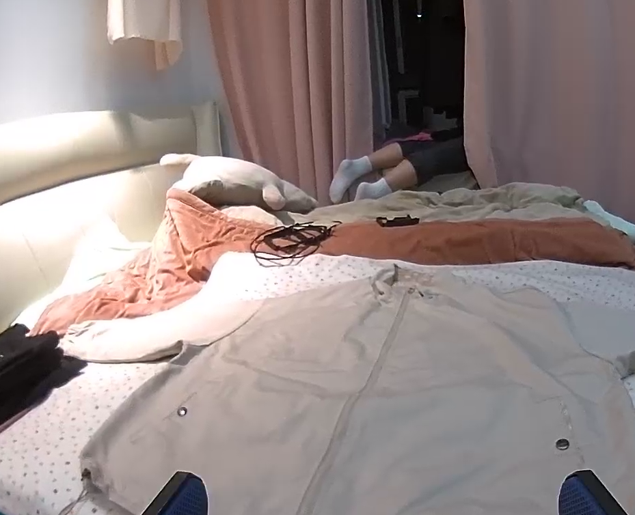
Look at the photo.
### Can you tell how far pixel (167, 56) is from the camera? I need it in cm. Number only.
178.7

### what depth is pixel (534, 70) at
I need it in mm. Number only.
1480

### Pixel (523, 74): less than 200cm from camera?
Yes

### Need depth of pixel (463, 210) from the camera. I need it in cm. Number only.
128.1

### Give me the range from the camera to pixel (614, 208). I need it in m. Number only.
1.469

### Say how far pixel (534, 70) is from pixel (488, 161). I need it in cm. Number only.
47.8

